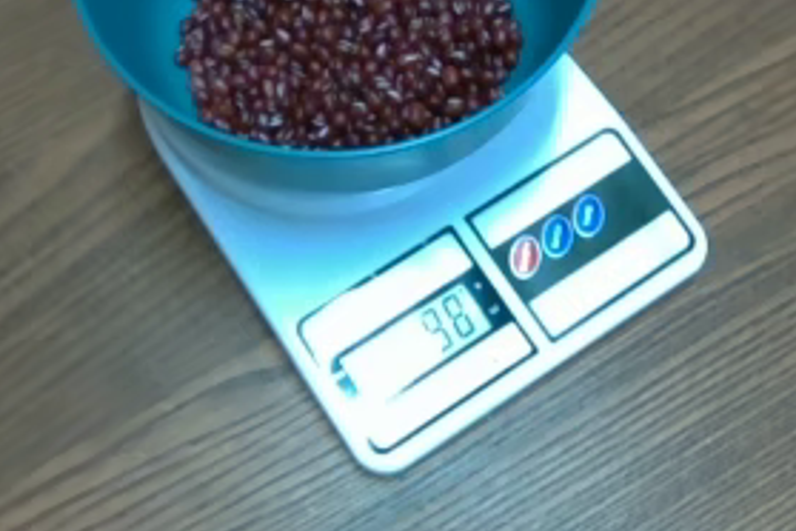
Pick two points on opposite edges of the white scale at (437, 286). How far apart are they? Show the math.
Physical size ≈ 15.0 cm
Edge pixels: (257, 298), (589, 81)
Size in the image = √((589 − 257)² + (298 − 81)²) = 397 px
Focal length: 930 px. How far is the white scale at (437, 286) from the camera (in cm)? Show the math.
Distance = focal length × physical size ÷ size in the image = 930 × 15.0 ÷ 397 = 35.1 cm
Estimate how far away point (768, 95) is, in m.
0.377
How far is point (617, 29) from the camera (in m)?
0.388
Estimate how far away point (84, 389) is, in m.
0.343
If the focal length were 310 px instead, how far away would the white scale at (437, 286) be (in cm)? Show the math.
Distance = focal length × physical size ÷ size in the image = 310 × 15.0 ÷ 397 = 11.7 cm
